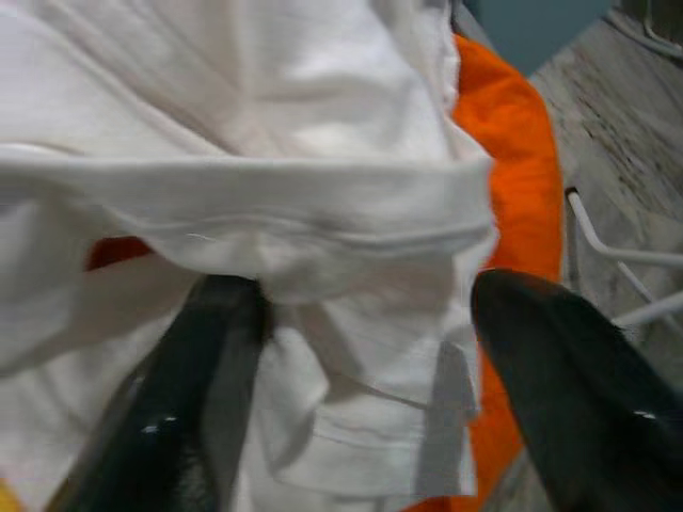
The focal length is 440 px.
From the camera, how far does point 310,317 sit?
96mm

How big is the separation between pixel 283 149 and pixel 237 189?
0.018 metres

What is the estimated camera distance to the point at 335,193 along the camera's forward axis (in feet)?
0.253

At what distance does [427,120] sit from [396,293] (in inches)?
1.62

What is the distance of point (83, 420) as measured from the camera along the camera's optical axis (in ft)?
0.307

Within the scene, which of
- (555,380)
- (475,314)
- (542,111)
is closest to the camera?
(555,380)

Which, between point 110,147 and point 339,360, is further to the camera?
point 339,360

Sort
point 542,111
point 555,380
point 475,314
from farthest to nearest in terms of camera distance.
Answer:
point 542,111 > point 475,314 > point 555,380

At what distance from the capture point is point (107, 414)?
0.199 ft

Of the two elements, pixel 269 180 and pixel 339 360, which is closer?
pixel 269 180

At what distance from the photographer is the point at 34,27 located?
7.1cm

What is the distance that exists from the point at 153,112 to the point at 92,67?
1.1cm

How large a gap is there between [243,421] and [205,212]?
0.038 meters

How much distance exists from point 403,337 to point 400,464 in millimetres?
43

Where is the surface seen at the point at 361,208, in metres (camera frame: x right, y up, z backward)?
(0.003, 0.009, -0.079)

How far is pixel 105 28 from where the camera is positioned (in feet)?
0.236

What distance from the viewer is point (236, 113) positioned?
0.086 meters

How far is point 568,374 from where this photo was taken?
6.7cm

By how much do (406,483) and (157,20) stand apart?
128 mm

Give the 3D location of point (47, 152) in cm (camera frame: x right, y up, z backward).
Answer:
(-4.7, 1.7, -6.9)

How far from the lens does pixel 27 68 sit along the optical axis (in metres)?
0.071

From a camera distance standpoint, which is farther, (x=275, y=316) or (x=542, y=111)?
(x=542, y=111)

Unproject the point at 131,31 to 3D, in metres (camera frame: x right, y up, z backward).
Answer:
(-0.036, 0.038, -0.074)
